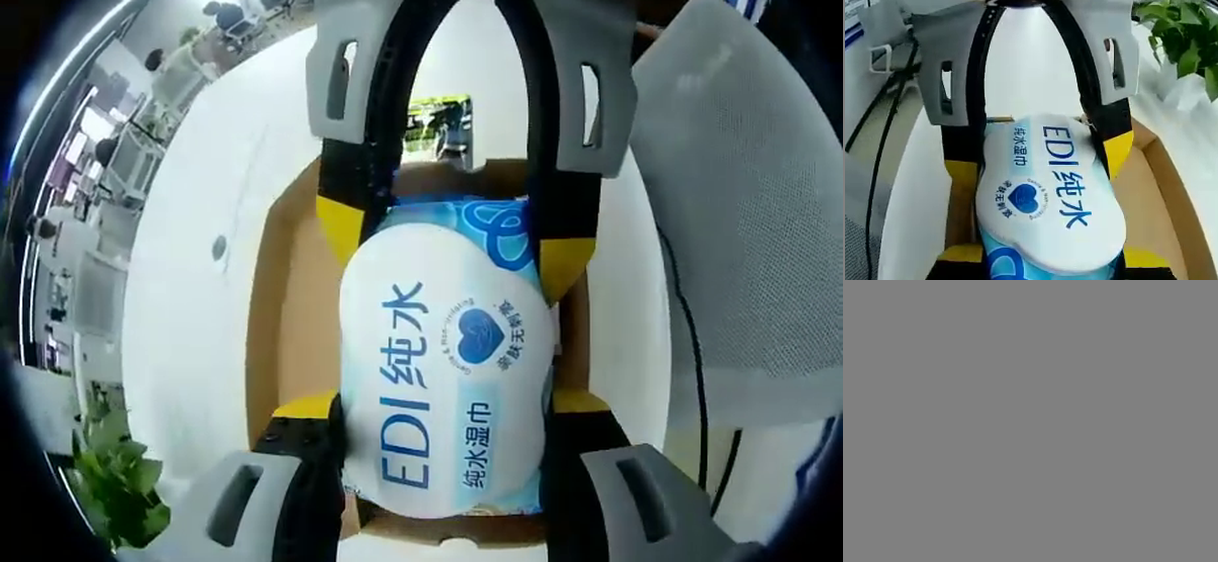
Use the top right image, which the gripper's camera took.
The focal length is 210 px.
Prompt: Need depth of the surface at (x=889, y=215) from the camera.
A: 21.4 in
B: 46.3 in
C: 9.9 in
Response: C: 9.9 in

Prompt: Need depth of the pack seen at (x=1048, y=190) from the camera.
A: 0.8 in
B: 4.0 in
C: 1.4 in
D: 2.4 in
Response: B: 4.0 in

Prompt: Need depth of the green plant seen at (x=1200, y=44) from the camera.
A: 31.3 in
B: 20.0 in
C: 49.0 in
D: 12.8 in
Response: D: 12.8 in

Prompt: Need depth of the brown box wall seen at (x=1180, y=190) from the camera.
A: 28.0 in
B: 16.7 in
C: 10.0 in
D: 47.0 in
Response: C: 10.0 in

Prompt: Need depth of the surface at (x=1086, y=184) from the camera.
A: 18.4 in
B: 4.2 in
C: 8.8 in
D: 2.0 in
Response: B: 4.2 in

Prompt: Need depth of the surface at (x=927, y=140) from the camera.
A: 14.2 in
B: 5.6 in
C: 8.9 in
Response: A: 14.2 in

